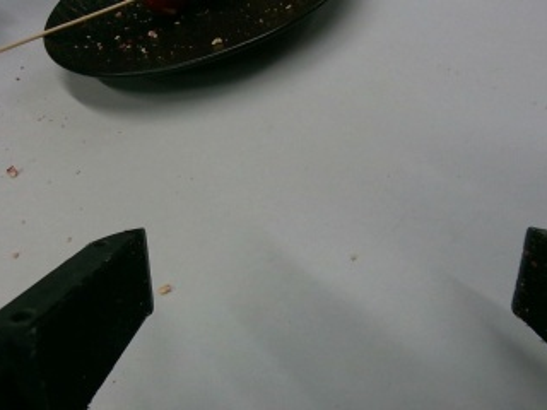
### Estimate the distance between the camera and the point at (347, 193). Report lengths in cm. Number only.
14

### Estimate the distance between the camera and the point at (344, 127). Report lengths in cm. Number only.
16

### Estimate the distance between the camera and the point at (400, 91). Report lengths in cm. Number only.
17

